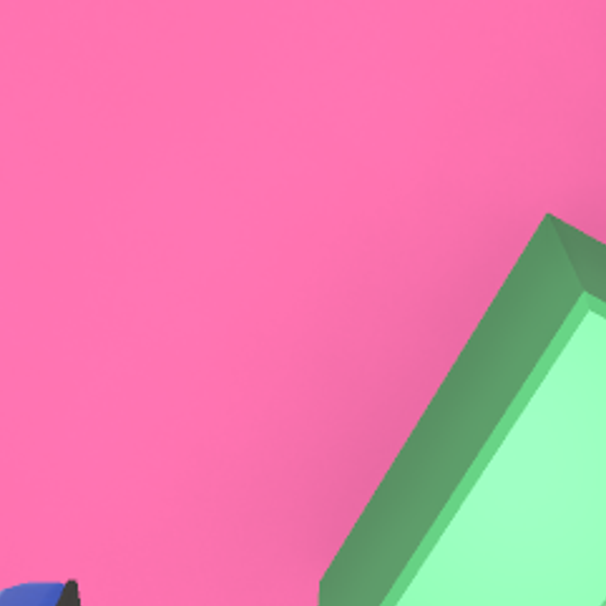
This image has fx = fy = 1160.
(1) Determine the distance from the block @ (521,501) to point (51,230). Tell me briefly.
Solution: Estimated: 0.072 m.
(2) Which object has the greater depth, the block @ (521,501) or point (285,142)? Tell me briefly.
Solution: Point (285,142).
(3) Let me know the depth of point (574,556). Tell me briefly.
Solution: Maybe 0.134 m.
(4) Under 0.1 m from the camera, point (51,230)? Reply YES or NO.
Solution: NO.
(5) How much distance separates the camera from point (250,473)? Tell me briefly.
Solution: I'd say 0.171 m.
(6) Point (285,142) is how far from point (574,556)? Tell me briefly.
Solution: My estimate is 0.064 m.
